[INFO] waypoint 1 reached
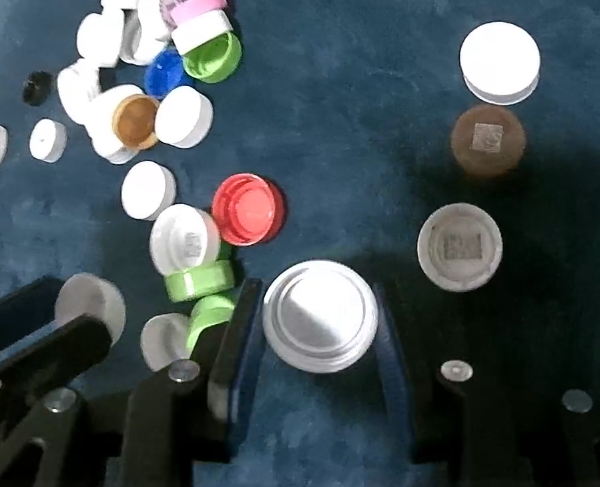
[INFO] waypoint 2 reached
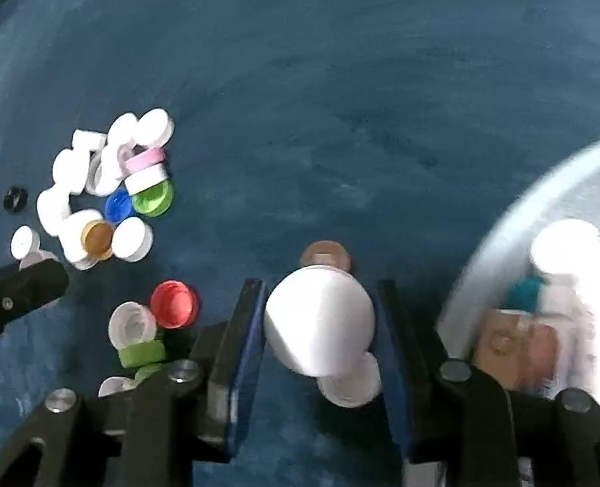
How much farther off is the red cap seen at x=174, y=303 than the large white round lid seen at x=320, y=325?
0.120 meters.
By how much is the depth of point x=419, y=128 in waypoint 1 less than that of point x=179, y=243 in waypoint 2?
0.108 meters.
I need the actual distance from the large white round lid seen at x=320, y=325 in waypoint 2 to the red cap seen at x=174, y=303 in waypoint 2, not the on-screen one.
0.144 meters.
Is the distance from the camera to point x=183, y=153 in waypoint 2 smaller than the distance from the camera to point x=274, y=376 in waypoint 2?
No.
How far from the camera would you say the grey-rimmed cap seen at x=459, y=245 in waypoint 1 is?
0.127 meters.
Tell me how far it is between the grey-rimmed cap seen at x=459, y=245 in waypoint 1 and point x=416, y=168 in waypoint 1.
0.035 meters.
